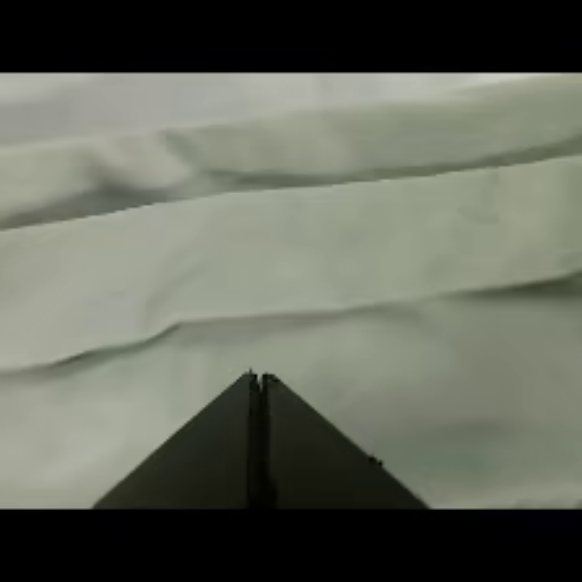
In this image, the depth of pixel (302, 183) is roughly 298 millimetres.
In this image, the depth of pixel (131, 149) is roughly 249 millimetres.
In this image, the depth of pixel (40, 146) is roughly 230 millimetres.
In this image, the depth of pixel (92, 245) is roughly 244 millimetres.
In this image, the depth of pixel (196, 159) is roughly 266 millimetres.
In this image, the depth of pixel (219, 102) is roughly 270 millimetres.
